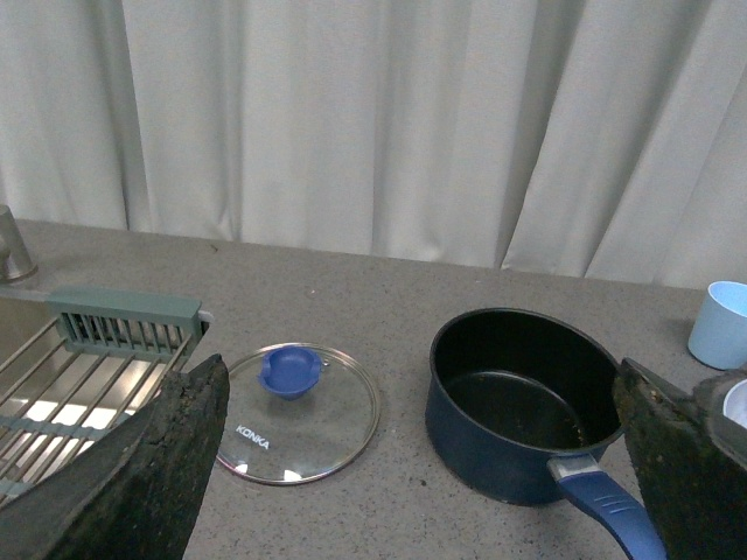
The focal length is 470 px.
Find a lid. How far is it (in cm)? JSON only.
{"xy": [284, 408], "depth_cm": 45.6}
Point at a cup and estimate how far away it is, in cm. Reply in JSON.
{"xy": [717, 343], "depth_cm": 53.5}
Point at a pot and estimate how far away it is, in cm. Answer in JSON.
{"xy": [522, 420], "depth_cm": 45.5}
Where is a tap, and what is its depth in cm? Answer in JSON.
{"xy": [16, 265], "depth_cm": 61.7}
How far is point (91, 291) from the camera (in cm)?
60.3
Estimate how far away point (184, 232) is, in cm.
73.7
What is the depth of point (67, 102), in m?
0.63
